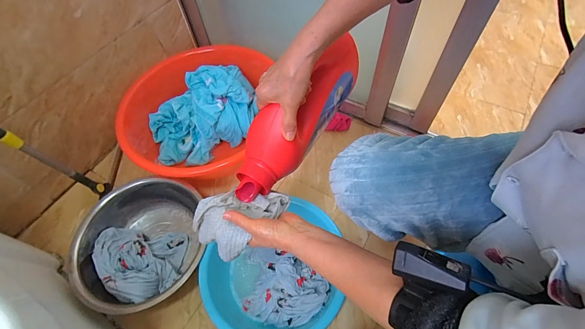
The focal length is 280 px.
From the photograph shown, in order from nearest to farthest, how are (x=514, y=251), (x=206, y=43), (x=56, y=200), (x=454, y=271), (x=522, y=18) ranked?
(x=454, y=271)
(x=514, y=251)
(x=56, y=200)
(x=206, y=43)
(x=522, y=18)

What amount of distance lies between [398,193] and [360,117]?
68.4 centimetres

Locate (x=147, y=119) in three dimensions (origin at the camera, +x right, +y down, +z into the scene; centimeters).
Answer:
(-52.1, -16.3, 101.8)

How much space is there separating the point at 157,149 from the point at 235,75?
0.372 metres

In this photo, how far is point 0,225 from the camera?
803 mm

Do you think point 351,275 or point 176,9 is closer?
point 351,275

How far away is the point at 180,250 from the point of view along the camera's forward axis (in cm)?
79.1

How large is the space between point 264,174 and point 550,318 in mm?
345

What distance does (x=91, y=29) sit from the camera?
811 millimetres

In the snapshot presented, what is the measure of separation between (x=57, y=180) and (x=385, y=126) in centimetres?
109.6

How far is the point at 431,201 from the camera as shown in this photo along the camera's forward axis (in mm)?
343

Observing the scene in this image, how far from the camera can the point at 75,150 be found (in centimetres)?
90.9

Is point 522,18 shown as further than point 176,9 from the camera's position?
Yes

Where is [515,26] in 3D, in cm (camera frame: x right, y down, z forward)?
(100.6, -62.4, 128.1)

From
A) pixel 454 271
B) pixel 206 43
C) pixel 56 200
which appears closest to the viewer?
pixel 454 271

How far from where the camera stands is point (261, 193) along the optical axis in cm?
46.5

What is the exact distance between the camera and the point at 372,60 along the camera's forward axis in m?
0.862

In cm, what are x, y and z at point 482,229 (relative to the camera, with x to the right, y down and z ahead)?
(24.6, 8.4, 36.7)

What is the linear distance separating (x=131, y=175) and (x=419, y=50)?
97.3 centimetres

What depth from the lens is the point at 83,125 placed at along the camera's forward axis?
0.904 m

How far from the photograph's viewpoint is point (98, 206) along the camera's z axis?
30.37 inches

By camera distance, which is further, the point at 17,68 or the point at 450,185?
the point at 17,68

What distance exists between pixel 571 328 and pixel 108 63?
111.2 centimetres
